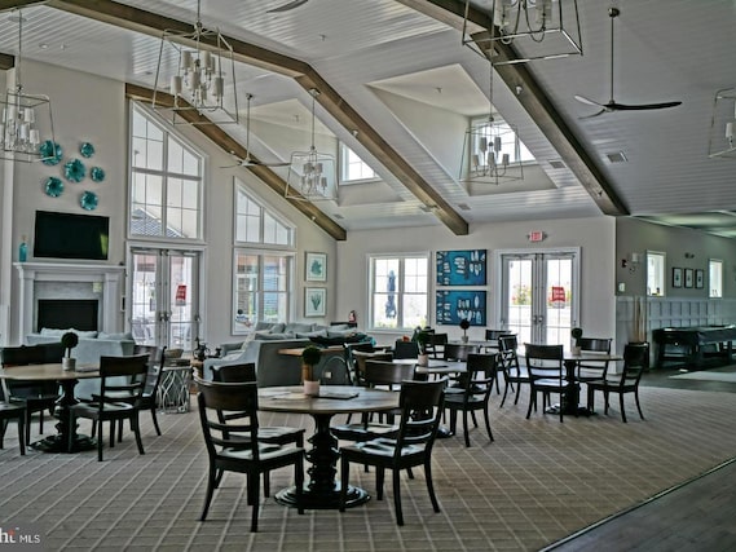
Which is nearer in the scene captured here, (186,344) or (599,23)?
(599,23)

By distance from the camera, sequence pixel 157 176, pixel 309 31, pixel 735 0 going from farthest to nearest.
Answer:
1. pixel 157 176
2. pixel 309 31
3. pixel 735 0

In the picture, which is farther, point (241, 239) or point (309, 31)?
point (241, 239)

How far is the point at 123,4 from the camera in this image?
8.34 m

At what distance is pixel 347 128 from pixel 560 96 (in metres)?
3.55

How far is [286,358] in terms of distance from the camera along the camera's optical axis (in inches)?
369

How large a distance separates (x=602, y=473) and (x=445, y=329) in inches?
337

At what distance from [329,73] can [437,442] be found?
20.1ft

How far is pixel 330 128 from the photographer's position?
1221cm

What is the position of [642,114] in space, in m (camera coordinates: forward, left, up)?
(9.29, -3.44, 2.03)

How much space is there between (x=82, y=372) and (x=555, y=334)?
28.8 feet

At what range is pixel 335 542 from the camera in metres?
4.00

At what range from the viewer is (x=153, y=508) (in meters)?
4.60

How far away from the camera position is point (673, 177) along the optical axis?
10645 mm

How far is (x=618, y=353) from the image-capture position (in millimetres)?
12247

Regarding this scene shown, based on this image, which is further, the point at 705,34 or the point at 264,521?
the point at 705,34

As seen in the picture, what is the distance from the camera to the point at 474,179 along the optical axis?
12394 millimetres

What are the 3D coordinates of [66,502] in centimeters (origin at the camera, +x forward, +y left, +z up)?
(471, 191, -144)

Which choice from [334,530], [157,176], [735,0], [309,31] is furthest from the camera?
[157,176]

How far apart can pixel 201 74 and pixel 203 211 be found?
8367mm

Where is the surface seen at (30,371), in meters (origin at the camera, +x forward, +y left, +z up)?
(6.13, 2.79, -0.79)

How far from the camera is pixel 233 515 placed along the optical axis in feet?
14.6

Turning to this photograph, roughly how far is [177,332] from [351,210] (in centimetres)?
413
